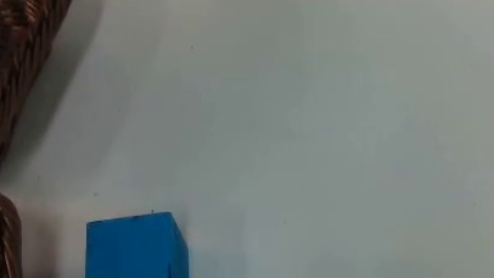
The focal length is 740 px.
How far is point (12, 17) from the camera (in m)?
0.552
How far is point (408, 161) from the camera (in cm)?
50.6
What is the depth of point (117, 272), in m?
0.423
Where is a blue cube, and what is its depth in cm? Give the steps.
Position in the image: (136, 267)
Opposite edges: (85, 276), (187, 262)
Span in pixels = √((187 − 85)² + (276 − 262)²) = 103 px
Physical span ≈ 6.3 cm
Depth = focal length × physical span ÷ span in pixels = 740 × 6.3 ÷ 103 = 45.3 cm
